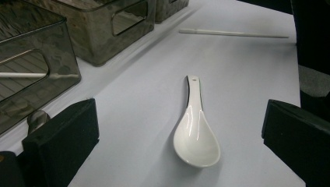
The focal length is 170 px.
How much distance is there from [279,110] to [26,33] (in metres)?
0.184

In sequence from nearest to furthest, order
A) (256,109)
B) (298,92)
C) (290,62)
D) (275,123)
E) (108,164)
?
(275,123) → (108,164) → (256,109) → (298,92) → (290,62)

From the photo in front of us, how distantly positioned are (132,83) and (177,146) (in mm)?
106

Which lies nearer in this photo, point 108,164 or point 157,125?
point 108,164

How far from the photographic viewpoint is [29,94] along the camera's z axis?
16.0 cm

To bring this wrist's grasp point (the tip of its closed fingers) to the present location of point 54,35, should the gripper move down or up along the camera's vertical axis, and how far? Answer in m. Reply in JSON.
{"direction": "up", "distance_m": 0.062}

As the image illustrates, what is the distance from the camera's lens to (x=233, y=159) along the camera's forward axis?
6.56 inches

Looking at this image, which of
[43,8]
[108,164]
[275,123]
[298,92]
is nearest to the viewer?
[275,123]

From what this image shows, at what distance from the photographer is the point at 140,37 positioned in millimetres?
294

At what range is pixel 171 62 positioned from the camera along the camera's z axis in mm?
262

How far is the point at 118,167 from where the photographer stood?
15.0 cm

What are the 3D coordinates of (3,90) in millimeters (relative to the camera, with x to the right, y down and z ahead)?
(-181, -4, 188)

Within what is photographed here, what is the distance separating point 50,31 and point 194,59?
19.6 centimetres

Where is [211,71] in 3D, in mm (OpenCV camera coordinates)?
(72, -34, 259)

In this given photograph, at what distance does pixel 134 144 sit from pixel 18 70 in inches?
7.03

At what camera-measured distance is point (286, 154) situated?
7.1cm

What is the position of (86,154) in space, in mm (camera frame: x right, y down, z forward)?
(-35, 27, 74)

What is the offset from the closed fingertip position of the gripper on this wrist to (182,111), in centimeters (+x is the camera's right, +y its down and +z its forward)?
(1.1, 1.4, 8.6)

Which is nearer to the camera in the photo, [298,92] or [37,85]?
[37,85]

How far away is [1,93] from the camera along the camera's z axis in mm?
185

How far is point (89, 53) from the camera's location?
0.723 ft

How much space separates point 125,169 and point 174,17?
328 millimetres

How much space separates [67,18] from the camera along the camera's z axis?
7.69 inches

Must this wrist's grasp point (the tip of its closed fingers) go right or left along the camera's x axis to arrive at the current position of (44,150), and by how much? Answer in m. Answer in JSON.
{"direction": "left", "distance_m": 0.047}

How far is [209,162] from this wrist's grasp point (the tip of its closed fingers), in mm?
64

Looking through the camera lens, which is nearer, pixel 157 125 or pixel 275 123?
pixel 275 123

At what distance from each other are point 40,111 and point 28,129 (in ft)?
0.064
